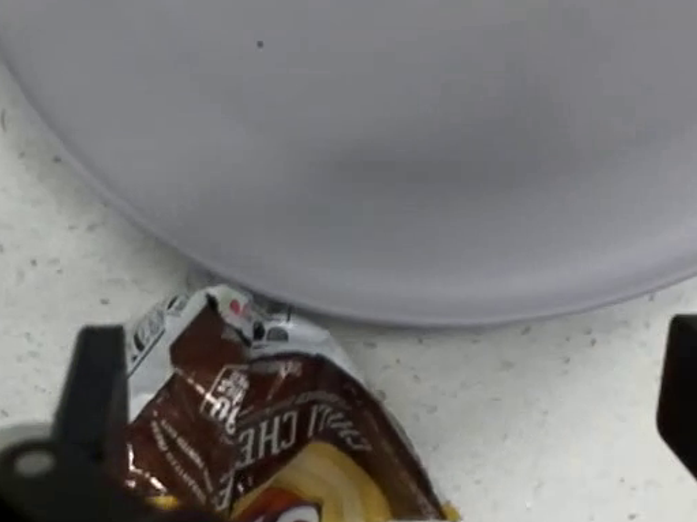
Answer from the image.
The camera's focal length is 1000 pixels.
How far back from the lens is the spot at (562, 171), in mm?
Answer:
roughly 271 millimeters
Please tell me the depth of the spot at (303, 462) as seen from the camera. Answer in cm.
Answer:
roughly 29.4 centimeters
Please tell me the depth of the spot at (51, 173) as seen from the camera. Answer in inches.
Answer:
roughly 9.6 inches
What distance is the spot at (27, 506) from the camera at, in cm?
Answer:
roughly 10.0 centimeters
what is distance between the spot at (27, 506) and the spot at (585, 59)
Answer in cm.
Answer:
roughly 19.5 centimeters
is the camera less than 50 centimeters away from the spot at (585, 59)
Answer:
yes
